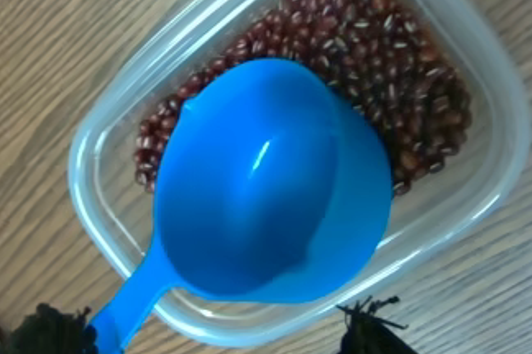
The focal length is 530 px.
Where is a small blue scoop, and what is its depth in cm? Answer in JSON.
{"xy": [273, 187], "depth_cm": 22.4}
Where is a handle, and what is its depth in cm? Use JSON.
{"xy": [123, 315], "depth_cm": 20.7}
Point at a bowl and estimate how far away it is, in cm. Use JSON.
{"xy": [455, 195], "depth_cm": 18.2}
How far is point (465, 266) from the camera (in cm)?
25.6
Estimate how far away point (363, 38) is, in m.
0.20
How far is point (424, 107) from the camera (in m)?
0.20
